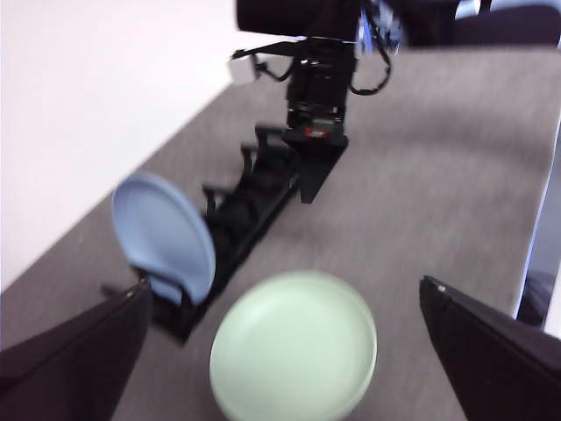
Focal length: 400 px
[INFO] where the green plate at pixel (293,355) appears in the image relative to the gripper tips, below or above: below
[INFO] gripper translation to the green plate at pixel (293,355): 0.3 inches right, 10.3 inches down, 10.8 inches forward
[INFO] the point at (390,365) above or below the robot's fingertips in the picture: below
